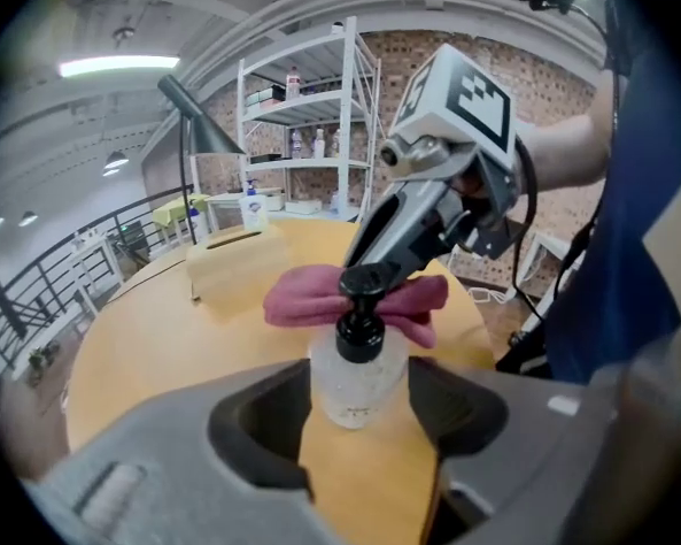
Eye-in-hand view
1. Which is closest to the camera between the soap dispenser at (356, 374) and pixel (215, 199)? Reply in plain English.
The soap dispenser at (356, 374) is the nearer one.
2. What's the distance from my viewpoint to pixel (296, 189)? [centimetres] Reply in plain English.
About 182.7cm.
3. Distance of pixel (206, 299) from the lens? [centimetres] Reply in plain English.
Looks like 31.9cm.
